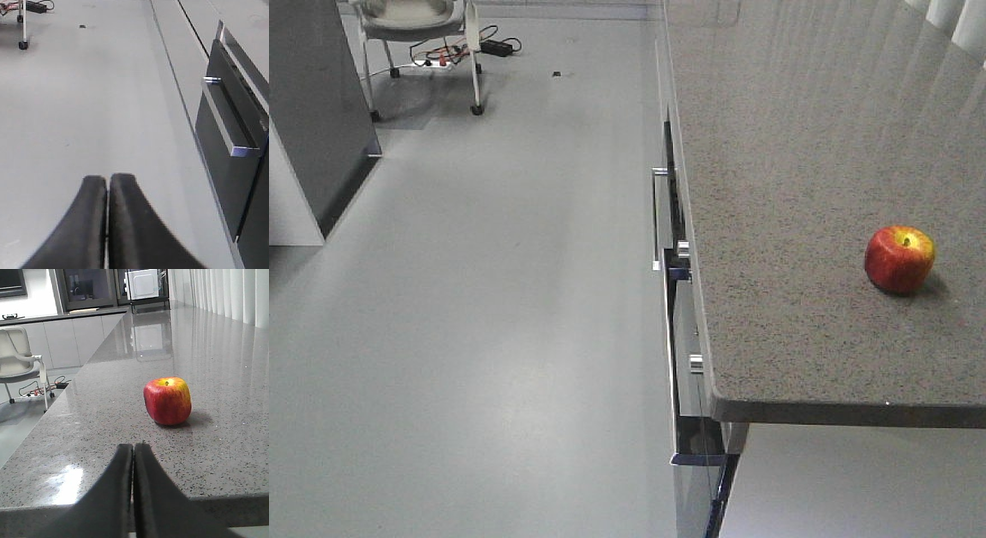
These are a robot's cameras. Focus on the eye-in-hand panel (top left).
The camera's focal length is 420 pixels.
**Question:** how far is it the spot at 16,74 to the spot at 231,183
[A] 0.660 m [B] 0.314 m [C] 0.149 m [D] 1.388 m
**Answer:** D

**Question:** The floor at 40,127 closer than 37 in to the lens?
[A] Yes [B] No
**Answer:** B

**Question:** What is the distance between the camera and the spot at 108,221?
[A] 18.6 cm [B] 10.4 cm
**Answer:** B

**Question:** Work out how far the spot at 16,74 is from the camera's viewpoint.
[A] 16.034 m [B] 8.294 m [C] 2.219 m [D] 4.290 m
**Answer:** C

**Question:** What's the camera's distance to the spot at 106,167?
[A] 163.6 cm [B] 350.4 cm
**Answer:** A

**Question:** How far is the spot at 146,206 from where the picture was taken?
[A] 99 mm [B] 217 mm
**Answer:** A

